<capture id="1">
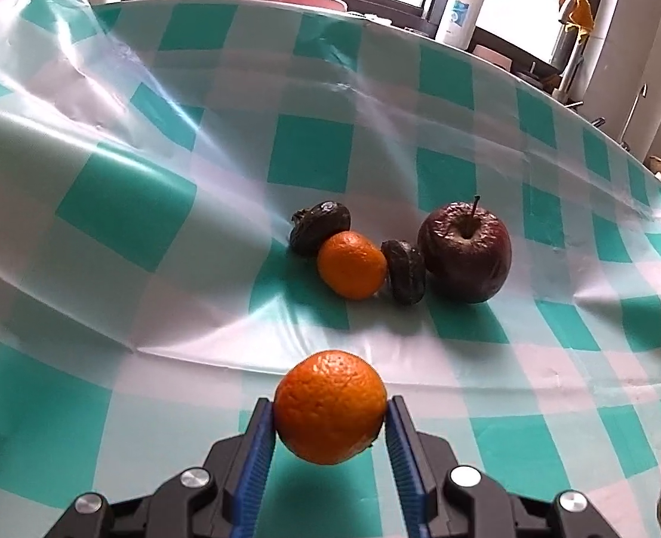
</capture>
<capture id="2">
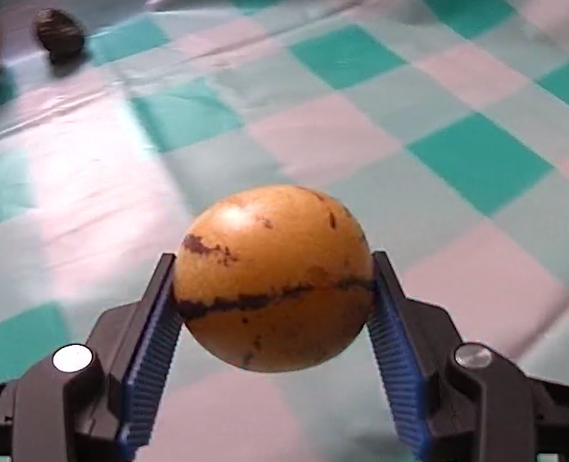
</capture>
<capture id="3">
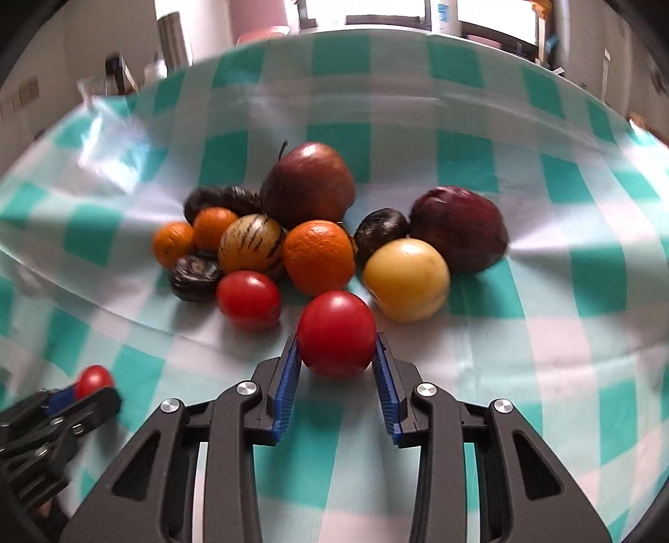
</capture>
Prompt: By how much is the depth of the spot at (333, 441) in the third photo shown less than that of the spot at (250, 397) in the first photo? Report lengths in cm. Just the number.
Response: 4.7

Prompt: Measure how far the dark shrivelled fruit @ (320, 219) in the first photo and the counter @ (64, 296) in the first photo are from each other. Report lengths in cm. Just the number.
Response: 14.4

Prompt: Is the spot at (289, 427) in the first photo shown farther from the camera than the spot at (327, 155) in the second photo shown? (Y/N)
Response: N.

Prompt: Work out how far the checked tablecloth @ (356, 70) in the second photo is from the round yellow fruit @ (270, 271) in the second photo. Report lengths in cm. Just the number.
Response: 21.1

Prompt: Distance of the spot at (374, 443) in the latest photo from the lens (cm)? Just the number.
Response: 10.1

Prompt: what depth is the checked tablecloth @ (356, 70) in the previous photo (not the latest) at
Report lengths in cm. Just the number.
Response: 27.3

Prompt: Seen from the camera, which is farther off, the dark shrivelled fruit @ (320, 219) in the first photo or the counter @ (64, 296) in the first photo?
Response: dark shrivelled fruit

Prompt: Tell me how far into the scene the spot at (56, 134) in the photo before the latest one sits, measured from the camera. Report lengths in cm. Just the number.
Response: 24.3

